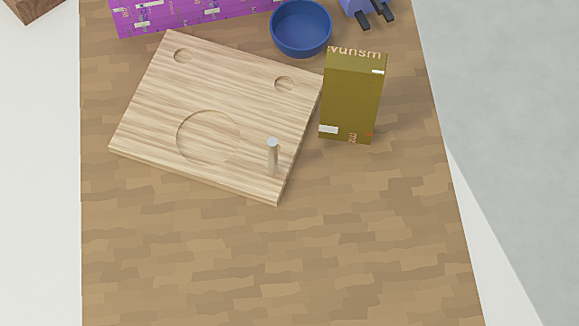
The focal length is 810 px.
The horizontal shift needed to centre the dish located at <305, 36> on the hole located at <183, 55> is 0.10 m.
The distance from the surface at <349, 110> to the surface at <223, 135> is 0.10 m.
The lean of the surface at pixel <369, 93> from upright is 0°.
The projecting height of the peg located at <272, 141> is 0.05 m.
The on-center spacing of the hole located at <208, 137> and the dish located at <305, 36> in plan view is 0.12 m.
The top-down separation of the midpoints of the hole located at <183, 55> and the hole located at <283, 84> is 0.09 m.
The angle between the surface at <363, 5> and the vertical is 1°.
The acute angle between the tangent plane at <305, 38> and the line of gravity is 90°.
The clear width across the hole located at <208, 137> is 0.05 m.
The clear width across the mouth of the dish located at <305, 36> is 0.05 m.
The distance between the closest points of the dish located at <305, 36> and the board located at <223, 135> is 0.01 m.
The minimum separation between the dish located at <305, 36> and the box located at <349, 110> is 0.05 m.
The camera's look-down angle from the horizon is 64°.
